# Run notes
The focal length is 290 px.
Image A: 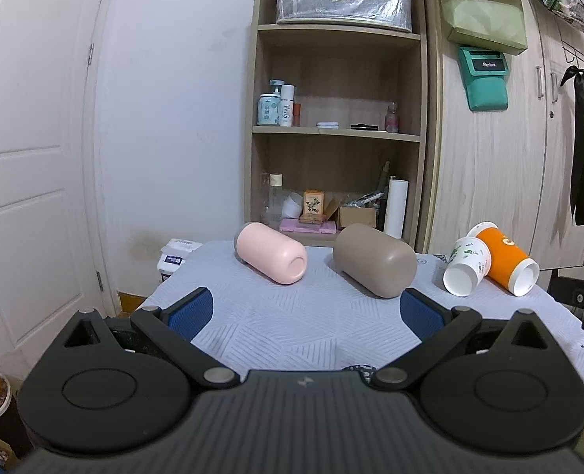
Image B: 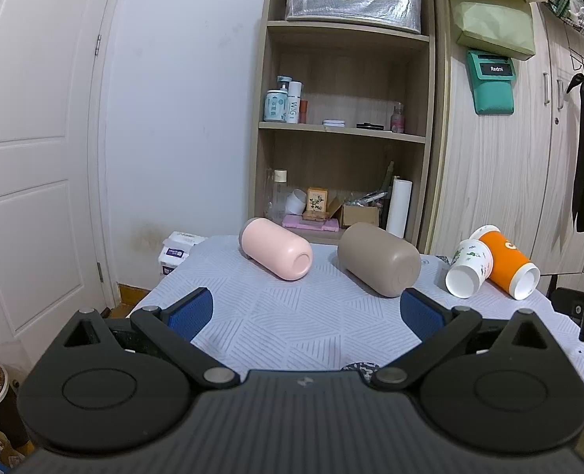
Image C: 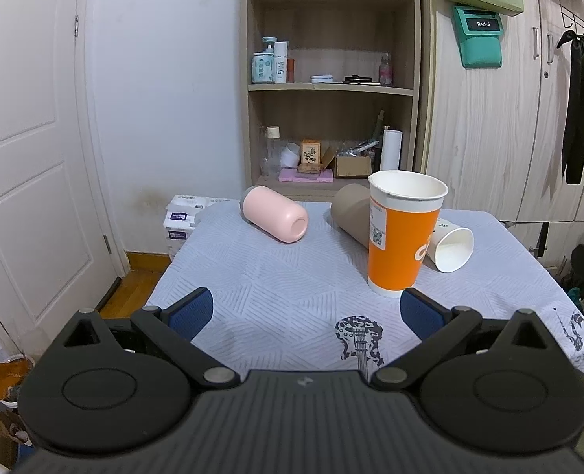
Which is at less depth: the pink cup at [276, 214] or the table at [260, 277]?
the table

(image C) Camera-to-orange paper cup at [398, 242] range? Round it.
11 in

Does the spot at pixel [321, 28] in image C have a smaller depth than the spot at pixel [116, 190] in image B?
yes

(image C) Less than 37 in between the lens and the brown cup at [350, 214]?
yes

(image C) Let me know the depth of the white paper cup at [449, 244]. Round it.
14 in

